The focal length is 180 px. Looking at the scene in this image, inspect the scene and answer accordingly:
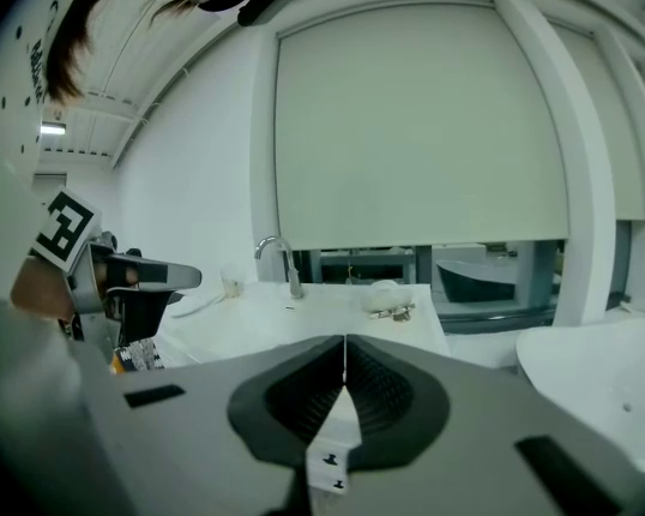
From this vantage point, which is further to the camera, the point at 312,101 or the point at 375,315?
the point at 312,101

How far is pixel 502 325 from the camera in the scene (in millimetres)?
680

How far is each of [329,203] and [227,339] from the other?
69.3 cm

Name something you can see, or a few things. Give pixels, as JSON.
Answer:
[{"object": "drawer", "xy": [324, 463]}]

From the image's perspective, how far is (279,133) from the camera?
0.896 meters

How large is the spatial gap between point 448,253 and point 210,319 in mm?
2565

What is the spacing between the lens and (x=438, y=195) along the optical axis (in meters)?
0.643

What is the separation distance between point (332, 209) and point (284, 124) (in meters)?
0.588

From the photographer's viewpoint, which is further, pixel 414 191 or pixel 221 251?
pixel 221 251

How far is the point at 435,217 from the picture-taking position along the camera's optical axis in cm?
66.6

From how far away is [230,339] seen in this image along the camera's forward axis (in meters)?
0.513

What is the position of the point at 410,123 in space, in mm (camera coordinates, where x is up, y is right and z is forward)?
(605, 381, 622)

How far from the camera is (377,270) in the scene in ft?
4.498

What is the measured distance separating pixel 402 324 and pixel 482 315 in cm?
84.3

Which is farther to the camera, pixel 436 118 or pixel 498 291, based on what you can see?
pixel 498 291

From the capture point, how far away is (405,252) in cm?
128.5

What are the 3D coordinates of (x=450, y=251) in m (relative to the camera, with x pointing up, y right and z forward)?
(0.066, 1.719, 2.087)

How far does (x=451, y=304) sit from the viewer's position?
3.646 feet
